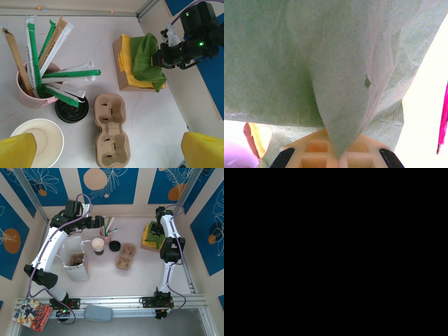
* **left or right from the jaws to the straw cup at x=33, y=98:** left
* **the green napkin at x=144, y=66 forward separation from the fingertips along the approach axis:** 0.414 m
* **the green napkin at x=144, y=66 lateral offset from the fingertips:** right by 0.129 m
